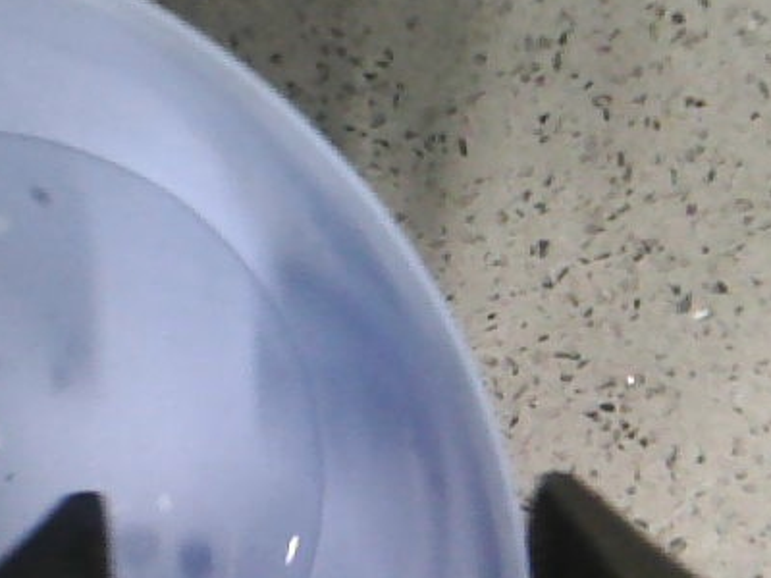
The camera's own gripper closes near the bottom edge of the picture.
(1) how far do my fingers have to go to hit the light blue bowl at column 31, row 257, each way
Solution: Travel 4.8 cm left, 2.2 cm up and 5.0 cm forward.
